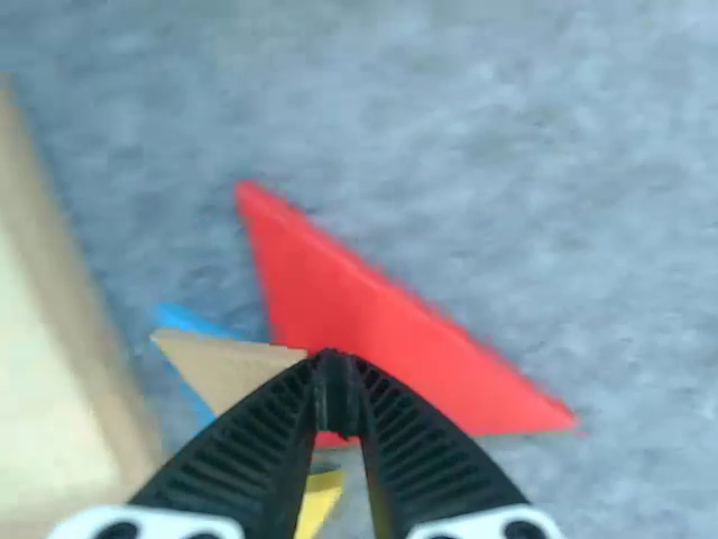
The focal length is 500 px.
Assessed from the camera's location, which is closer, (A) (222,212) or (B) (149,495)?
(B) (149,495)

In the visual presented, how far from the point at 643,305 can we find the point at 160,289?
121 millimetres

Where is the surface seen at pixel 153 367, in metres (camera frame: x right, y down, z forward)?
(-0.059, 0.026, 0.137)

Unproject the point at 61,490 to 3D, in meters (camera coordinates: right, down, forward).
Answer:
(-0.085, 0.060, 0.138)

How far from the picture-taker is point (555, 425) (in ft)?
0.411

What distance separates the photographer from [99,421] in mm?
131

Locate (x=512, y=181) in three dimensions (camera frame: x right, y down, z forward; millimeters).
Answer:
(32, -21, 118)

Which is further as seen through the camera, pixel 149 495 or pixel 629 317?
pixel 629 317

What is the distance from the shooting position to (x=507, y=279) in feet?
0.409

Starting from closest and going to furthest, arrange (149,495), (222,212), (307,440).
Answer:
(149,495)
(307,440)
(222,212)

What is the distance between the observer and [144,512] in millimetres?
74

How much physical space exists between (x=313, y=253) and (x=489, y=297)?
0.045 m

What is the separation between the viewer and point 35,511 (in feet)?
0.462

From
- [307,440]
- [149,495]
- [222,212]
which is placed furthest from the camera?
[222,212]

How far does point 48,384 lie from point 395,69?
4.70 inches

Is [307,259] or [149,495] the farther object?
[307,259]

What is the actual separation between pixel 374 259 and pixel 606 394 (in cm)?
6.9

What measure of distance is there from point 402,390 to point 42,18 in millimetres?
117

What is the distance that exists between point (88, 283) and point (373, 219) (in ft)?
0.236

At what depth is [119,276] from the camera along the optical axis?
0.131m

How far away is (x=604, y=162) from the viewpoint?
0.381 ft

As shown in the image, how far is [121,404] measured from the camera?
129 mm

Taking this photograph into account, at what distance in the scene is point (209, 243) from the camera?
5.00 inches
